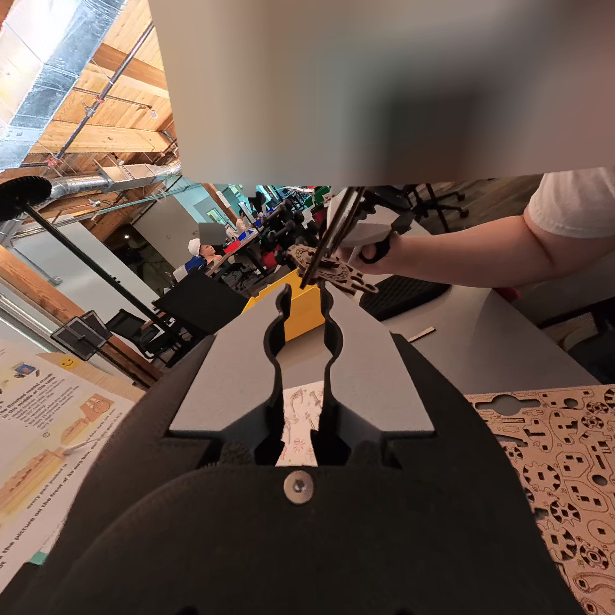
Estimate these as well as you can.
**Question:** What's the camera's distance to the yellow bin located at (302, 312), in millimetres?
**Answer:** Approx. 622 millimetres

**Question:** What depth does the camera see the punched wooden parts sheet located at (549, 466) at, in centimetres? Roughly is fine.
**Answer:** Approx. 22 centimetres

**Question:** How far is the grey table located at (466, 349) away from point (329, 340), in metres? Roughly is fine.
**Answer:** Approx. 0.32 metres

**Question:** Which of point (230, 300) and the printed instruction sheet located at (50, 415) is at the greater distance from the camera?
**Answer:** Point (230, 300)

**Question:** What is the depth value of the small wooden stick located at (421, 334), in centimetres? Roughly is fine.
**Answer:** Approx. 41 centimetres

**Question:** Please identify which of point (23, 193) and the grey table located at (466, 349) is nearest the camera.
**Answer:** The grey table located at (466, 349)

